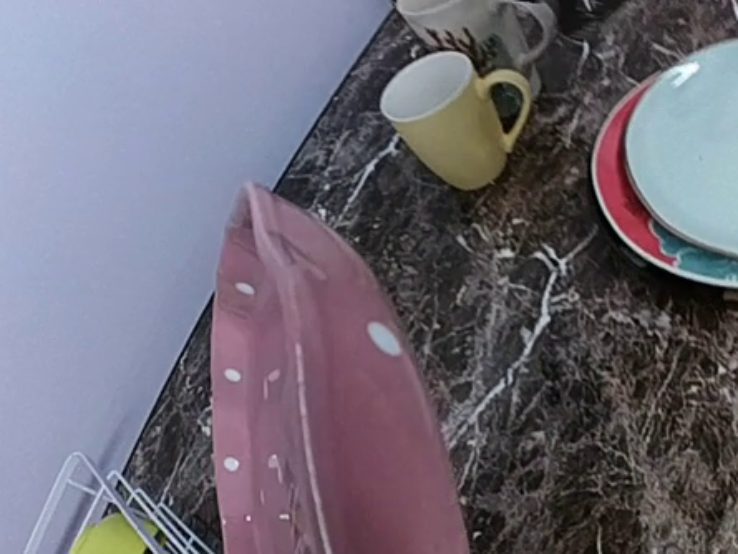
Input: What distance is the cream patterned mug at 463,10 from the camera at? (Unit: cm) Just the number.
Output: 41.7
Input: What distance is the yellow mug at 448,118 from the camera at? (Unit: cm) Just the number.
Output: 40.9
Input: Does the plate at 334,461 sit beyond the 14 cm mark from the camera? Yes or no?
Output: No
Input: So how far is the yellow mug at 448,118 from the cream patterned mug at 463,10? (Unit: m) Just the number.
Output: 0.097
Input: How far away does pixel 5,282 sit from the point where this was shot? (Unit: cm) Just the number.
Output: 47.2
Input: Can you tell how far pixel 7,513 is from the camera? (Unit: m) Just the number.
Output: 0.478
